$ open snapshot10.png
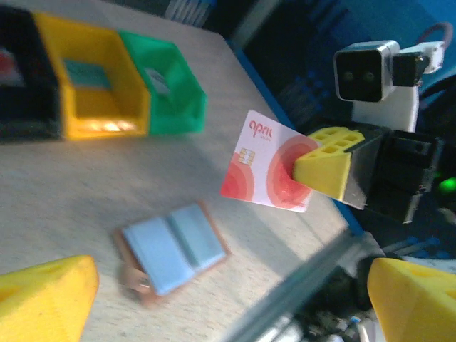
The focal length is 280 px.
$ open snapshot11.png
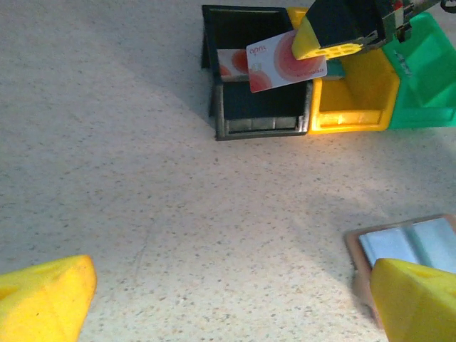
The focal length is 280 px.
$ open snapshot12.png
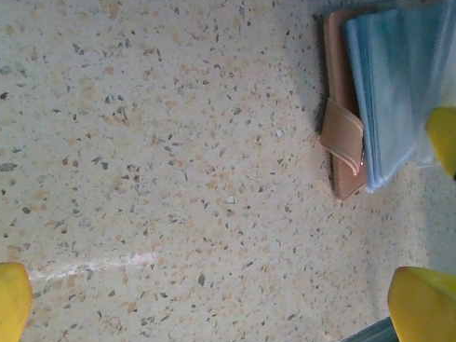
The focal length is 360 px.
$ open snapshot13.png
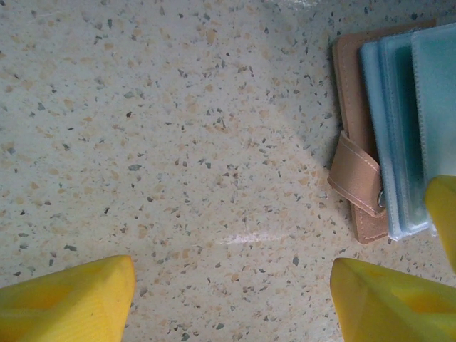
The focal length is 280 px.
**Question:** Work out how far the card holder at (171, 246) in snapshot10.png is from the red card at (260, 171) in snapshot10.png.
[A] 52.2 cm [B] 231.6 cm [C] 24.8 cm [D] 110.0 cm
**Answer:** [C] 24.8 cm

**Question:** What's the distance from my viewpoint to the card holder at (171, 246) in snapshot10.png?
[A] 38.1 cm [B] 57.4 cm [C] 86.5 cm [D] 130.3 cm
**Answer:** [A] 38.1 cm

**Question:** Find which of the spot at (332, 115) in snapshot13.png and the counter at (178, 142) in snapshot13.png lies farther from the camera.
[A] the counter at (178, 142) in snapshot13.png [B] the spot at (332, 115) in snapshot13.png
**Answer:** [B] the spot at (332, 115) in snapshot13.png

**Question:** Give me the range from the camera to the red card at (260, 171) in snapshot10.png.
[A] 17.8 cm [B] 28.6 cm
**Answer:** [A] 17.8 cm

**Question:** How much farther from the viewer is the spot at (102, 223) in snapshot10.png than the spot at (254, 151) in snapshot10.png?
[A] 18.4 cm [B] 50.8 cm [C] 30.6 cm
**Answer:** [A] 18.4 cm

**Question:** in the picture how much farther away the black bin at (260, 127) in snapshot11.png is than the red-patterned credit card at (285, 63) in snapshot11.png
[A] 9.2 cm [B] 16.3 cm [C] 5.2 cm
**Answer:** [C] 5.2 cm

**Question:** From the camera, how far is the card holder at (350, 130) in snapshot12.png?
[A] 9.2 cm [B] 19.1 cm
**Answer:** [B] 19.1 cm

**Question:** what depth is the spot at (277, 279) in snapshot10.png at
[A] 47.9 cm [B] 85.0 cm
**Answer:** [A] 47.9 cm

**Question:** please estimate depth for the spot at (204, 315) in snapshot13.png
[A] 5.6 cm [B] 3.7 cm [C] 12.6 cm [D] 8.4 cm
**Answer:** [C] 12.6 cm

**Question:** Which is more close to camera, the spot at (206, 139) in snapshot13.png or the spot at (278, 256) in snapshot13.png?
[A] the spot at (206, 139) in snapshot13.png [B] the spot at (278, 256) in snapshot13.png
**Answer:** [A] the spot at (206, 139) in snapshot13.png

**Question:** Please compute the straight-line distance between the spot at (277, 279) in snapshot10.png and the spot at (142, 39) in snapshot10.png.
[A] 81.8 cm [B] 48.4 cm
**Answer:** [B] 48.4 cm

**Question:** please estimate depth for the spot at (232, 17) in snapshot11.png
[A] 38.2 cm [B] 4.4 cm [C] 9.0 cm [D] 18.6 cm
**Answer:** [A] 38.2 cm

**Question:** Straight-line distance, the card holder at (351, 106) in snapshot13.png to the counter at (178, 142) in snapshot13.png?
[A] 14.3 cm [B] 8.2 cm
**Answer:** [B] 8.2 cm

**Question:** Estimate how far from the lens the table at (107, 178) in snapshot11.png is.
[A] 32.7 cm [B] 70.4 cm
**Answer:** [A] 32.7 cm

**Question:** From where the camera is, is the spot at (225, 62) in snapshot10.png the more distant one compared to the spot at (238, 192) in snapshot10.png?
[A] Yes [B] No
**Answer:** [A] Yes

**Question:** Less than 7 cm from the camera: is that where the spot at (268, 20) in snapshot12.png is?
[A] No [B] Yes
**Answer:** [A] No

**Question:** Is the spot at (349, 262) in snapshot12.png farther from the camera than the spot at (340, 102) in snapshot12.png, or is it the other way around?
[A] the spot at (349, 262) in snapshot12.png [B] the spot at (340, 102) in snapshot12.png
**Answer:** [A] the spot at (349, 262) in snapshot12.png

